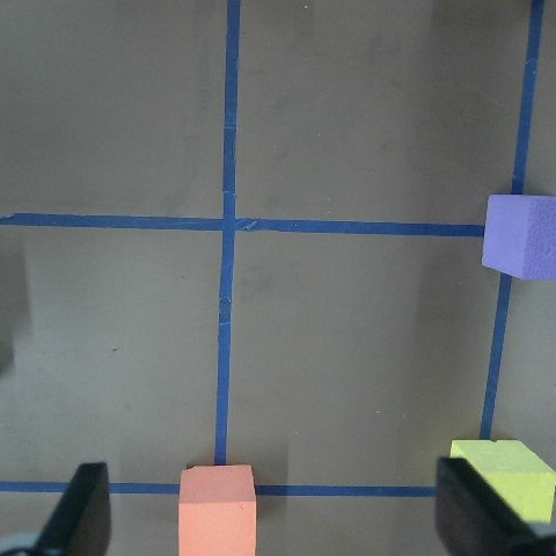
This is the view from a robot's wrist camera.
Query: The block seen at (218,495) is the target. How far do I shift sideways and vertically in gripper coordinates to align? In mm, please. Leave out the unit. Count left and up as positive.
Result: [22, -148]
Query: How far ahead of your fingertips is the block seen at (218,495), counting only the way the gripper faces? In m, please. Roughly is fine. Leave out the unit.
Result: 0.26
